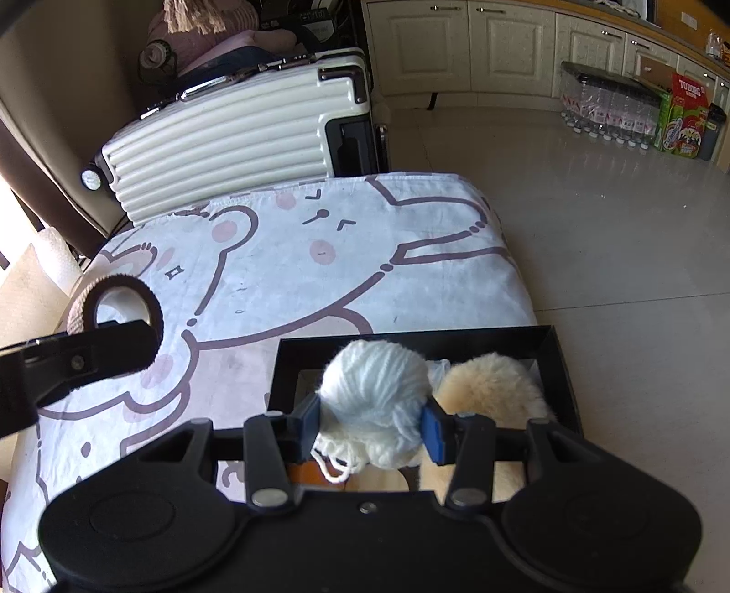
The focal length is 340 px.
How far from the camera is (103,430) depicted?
0.927 ft

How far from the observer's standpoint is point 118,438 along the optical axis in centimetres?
27.6

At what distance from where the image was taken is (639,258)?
56.3 centimetres

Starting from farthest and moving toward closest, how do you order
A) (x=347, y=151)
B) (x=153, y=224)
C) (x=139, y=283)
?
(x=153, y=224) → (x=347, y=151) → (x=139, y=283)

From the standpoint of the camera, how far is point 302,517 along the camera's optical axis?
2.04 inches

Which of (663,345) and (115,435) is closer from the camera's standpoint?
(115,435)

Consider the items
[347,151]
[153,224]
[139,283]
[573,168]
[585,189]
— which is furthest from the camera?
[573,168]

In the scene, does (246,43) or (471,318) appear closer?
(471,318)

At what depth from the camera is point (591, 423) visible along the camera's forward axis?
0.393 meters

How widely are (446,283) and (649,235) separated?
67.4cm

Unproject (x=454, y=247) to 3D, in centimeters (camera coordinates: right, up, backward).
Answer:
(9.5, 8.0, -37.6)

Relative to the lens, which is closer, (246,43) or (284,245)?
(284,245)

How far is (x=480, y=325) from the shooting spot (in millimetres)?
310

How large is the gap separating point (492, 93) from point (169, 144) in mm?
1180

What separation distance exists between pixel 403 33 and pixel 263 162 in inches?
36.18

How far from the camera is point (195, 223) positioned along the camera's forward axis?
485 millimetres

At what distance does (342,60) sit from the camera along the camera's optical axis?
0.392m

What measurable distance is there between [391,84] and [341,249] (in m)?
1.047

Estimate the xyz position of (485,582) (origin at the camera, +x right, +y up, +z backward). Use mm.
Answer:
(17, -39, -36)

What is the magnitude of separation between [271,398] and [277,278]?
20.0 centimetres

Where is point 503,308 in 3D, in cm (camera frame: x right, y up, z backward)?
(13.1, 0.8, -32.0)

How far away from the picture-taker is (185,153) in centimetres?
44.3

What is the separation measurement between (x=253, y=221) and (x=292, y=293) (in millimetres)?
173
